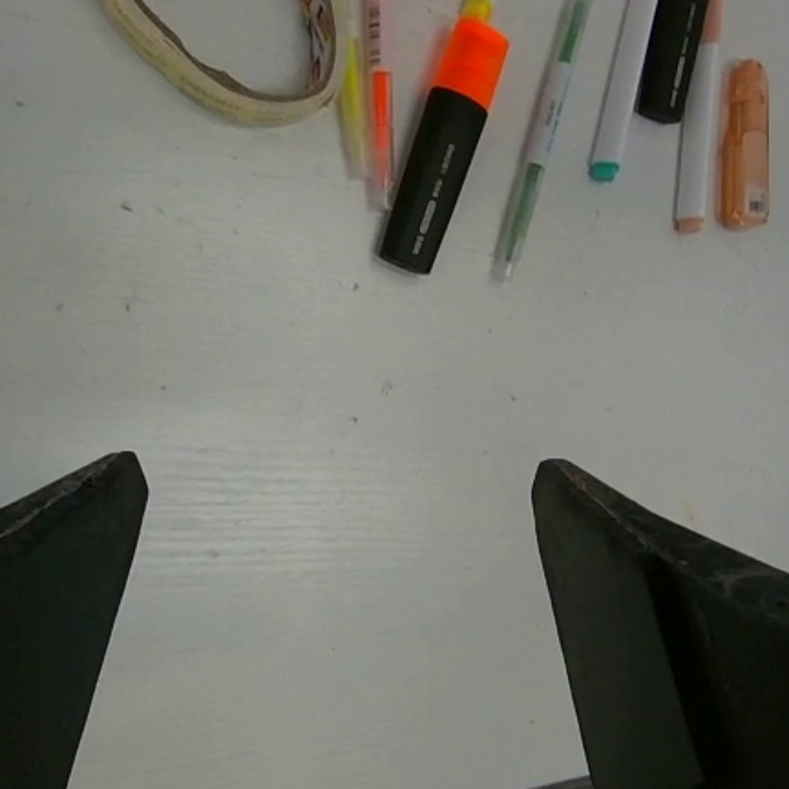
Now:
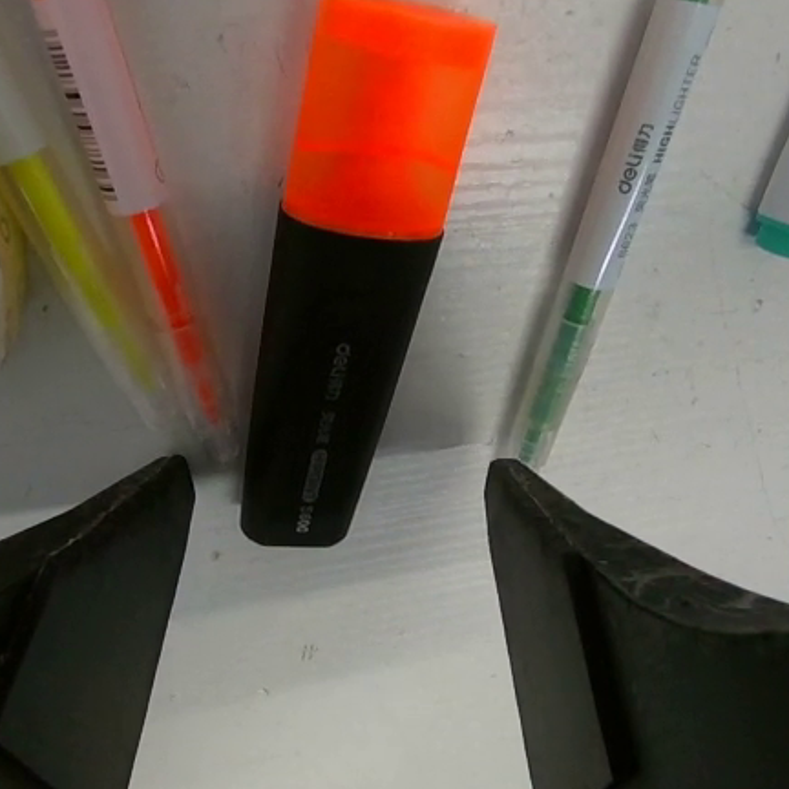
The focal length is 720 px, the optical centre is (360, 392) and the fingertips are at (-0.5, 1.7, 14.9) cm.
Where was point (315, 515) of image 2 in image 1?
[423, 243]
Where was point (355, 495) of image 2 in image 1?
[441, 240]
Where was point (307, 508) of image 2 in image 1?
[421, 237]
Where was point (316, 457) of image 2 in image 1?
[430, 204]
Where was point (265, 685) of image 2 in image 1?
[354, 412]
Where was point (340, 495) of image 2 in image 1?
[437, 236]
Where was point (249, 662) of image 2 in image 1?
[352, 385]
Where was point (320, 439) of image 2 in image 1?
[434, 194]
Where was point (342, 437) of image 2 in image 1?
[443, 196]
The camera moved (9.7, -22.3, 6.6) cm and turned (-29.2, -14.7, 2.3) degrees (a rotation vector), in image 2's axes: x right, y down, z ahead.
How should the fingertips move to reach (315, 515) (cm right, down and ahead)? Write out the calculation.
Match in image 1: (423, 243)
Lens distortion: small
With the camera's turn undone = (423, 243) rotated by (29.2, 14.7, -2.3) degrees = (656, -273)
Disparity in y = -273 − 515 = -788 px
Pixels from centre = -273 − 392 = -665 px
Depth = (focal length × move down − pixels from centre × move ahead) / disparity = (720 × (-22.3) − (-665) × 6.6) / (-788) = (-16056 − (-4389)) / (-788) = -11667 / (-788) = 14.8 cm
Right of the camera = (x − centre x) × depth / focal length = (315 − 360) × 14.8 / 720 = -0.9 cm
Down from the camera = (y − centre y) × depth / focal length = (515 − 392) × 14.8 / 720 = 2.5 cm
Offset = (right, down, depth) − fingertips = (-0.9, 2.5, 14.8) − (-0.5, 1.7, 14.9) = (-0.4, 0.8, -0.1) cm
Between the fingers? yes
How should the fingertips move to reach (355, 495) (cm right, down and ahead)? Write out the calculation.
Match in image 1: (441, 240)
Lens distortion: small
With the camera's turn undone = (441, 240) rotated by (29.2, 14.7, -2.3) degrees = (684, -284)
Disparity in y = -284 − 495 = -779 px
Pixels from centre = -284 − 392 = -676 px
Depth = (focal length × move down − pixels from centre × move ahead) / disparity = (720 × (-22.3) − (-676) × 6.6) / (-779) = (-16056 − (-4461.6)) / (-779) = -11594.4 / (-779) = 14.9 cm
Right of the camera = (x − centre x) × depth / focal length = (355 − 360) × 14.9 / 720 = -0.1 cm
Down from the camera = (y − centre y) × depth / focal length = (495 − 392) × 14.9 / 720 = 2.1 cm
Offset = (right, down, depth) − fingertips = (-0.1, 2.1, 14.9) − (-0.5, 1.7, 14.9) = (0.4, 0.4, 0.0) cm
Between the fingers? yes
